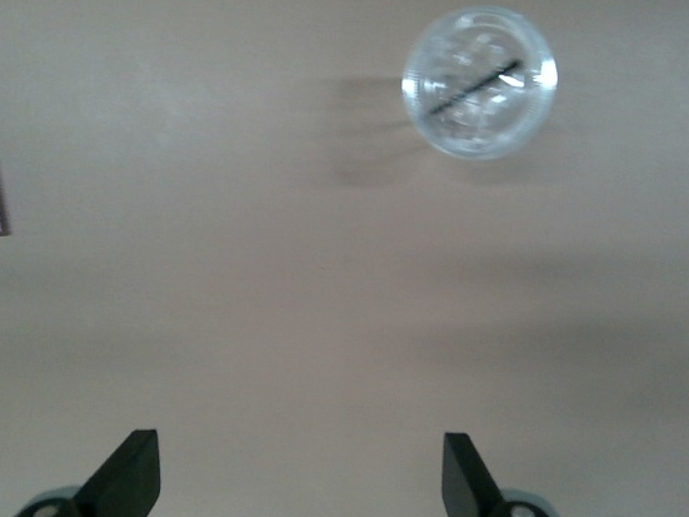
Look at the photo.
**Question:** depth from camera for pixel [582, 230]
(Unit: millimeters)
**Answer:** It's about 487 mm away.

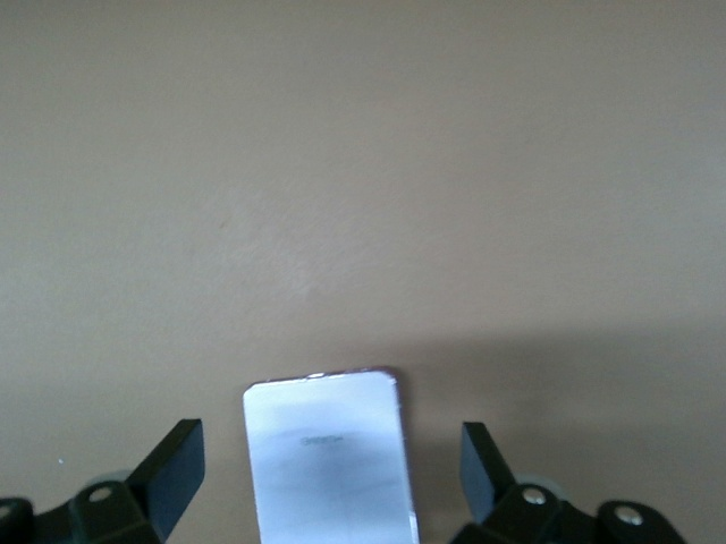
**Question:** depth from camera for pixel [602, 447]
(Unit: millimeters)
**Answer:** It's about 207 mm away.

